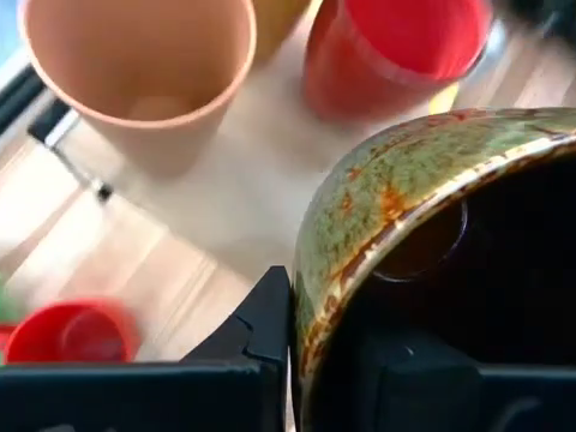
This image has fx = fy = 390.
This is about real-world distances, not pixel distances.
Q1. Please estimate how far the spot at pixel (5, 216) lies from the spot at pixel (462, 399). A rough figure will do. Reply in plain English.
A1. The distance separating the spot at pixel (5, 216) and the spot at pixel (462, 399) is roughly 17 inches.

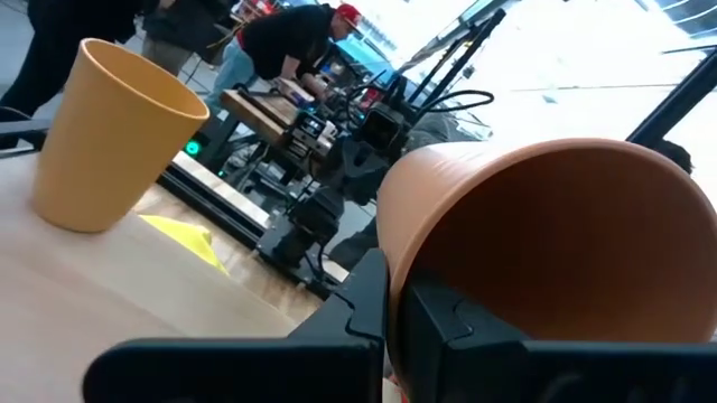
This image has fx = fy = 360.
Q2. Please estimate how far the spot at pixel (639, 339) lies from the spot at pixel (668, 264). A rough figure will do. Reply in plain English.
A2. The distance separating the spot at pixel (639, 339) and the spot at pixel (668, 264) is roughly 1 inch.

